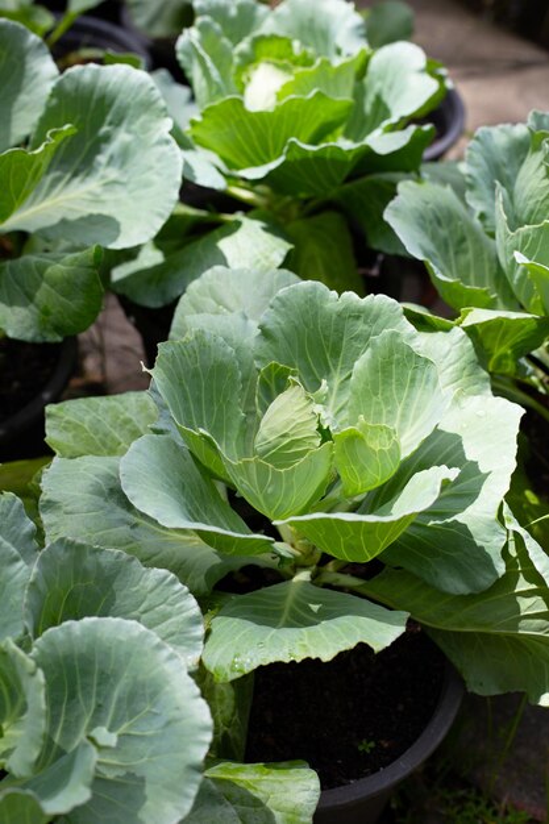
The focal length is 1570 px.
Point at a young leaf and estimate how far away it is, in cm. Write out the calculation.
Location: (295, 628)
Endpoints: (208, 639), (406, 615)
Span in pixels = √((406 - 208)² + (639 - 615)²) = 199 px
Physical span ≈ 17.8 cm
Distance from the camera = focal length × physical span / span in pixels = 1570 × 17.8 / 199 = 140.4 cm
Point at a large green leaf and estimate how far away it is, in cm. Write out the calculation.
Location: (123, 525)
Endpoints: (44, 478), (223, 575)
Span in pixels = √((223 - 44)² + (575 - 478)²) = 204 px
Physical span ≈ 19.2 cm
Distance from the camera = focal length × physical span / span in pixels = 1570 × 19.2 / 204 = 147.8 cm
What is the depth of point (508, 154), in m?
1.777
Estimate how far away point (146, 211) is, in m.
1.741
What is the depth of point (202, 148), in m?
1.920
